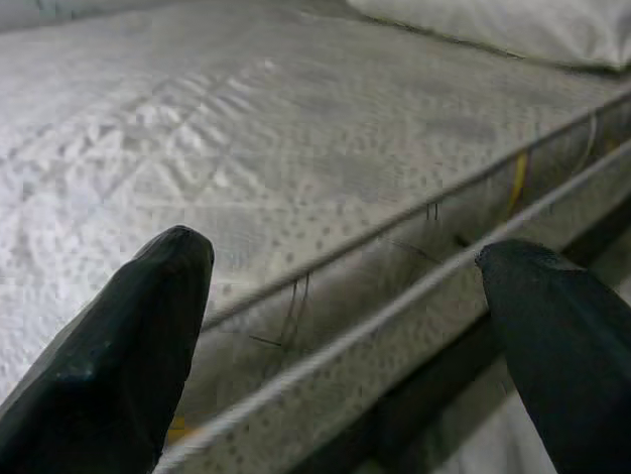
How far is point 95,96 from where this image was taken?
66.8cm

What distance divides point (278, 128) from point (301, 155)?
0.083 m

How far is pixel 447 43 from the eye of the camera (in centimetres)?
75.2

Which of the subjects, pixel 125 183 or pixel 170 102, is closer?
pixel 125 183

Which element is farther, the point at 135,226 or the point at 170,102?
the point at 170,102

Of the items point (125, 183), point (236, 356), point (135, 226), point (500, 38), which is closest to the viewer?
point (236, 356)

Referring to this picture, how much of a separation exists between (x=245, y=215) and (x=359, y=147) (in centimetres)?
16.1

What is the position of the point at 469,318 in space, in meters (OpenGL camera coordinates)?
(0.183, -0.097, -0.489)

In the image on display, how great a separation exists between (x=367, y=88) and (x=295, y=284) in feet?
1.306

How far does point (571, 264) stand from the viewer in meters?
0.080

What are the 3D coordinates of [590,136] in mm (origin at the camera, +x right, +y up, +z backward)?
(331, 121, -492)

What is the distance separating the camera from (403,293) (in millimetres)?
366

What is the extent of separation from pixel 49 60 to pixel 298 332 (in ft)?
3.013

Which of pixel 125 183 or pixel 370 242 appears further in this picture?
pixel 125 183

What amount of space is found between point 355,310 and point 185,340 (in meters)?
0.263

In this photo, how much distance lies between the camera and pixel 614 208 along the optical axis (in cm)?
66.3

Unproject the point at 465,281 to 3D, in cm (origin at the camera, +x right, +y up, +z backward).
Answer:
(15.5, -4.7, -42.5)

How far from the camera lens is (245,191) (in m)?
0.407

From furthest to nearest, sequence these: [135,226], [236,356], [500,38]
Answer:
[500,38], [135,226], [236,356]

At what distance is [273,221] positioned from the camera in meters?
0.365

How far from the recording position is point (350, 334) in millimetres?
340

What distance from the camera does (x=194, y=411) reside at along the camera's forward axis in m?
0.279

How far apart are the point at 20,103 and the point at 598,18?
2.868 feet
